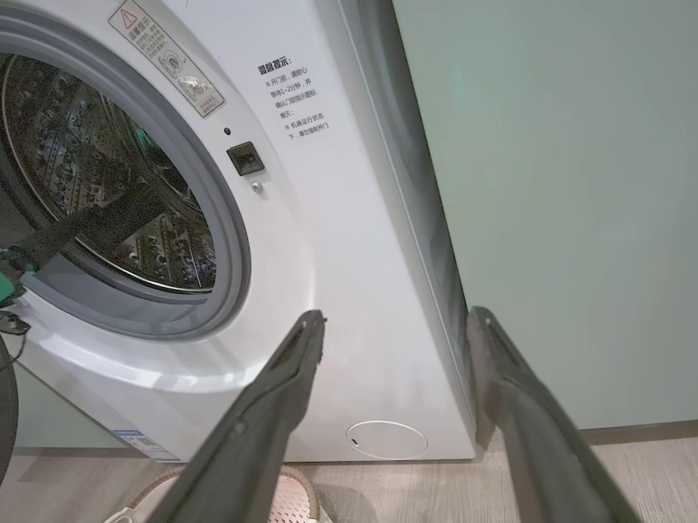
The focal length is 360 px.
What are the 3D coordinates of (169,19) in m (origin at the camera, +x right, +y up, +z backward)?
(-0.114, 0.155, -0.234)

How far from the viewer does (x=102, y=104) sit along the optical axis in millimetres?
621

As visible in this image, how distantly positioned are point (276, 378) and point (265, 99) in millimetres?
208

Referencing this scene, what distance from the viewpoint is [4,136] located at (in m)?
0.418

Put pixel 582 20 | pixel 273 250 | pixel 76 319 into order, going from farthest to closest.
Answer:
pixel 76 319 > pixel 273 250 > pixel 582 20

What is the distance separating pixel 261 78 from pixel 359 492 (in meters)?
0.559

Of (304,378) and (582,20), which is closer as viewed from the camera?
(304,378)

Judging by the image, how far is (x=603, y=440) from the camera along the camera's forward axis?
1.478 feet

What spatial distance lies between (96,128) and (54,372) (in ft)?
1.268

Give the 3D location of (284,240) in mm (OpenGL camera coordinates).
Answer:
(-57, 18, -327)

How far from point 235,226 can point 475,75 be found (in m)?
0.234

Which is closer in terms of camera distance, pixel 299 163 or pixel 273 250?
pixel 299 163

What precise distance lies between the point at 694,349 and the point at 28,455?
4.636 ft

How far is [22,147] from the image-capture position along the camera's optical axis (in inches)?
17.59

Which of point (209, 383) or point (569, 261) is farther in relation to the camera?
point (209, 383)

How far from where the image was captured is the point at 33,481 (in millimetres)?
880

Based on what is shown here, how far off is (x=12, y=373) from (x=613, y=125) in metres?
0.689

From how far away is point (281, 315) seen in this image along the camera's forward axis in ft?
1.286

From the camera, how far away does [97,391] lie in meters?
0.557

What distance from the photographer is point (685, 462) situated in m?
0.389

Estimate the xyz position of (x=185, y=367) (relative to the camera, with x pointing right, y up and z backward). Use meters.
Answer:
(-0.216, -0.142, -0.496)

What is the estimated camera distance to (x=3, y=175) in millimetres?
430

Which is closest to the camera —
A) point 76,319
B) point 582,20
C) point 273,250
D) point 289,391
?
point 289,391
